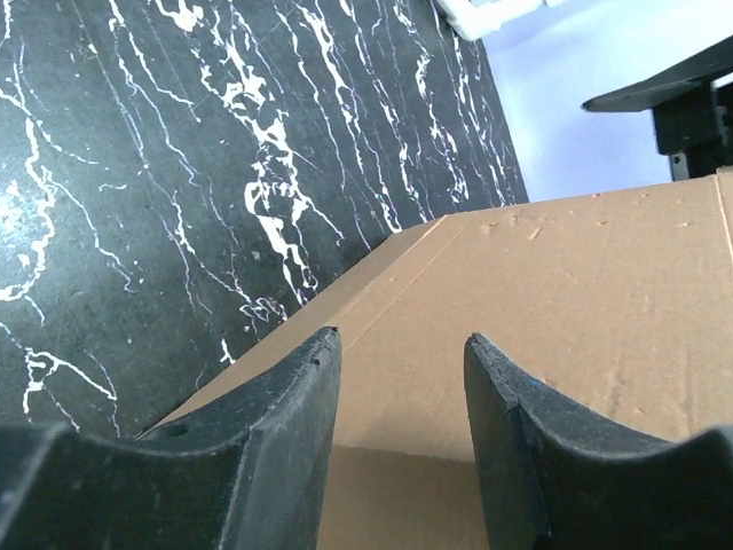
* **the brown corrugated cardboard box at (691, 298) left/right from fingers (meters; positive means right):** +0.108
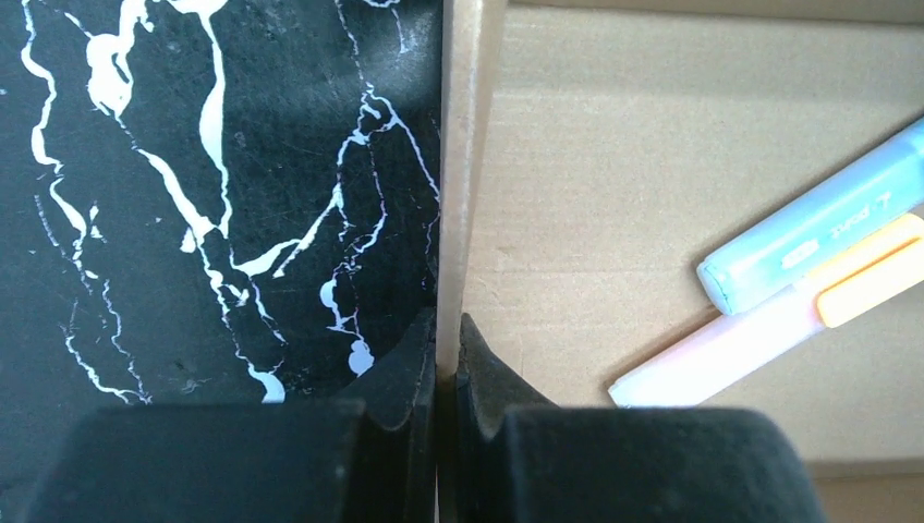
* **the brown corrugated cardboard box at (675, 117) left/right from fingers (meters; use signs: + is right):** +0.071
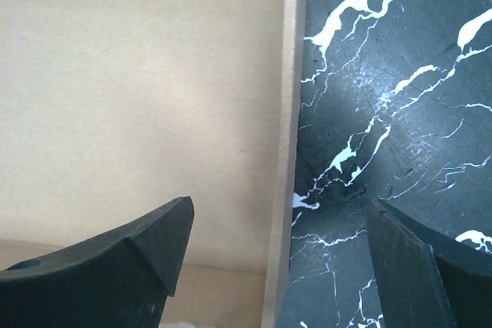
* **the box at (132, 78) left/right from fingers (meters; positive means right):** -0.090
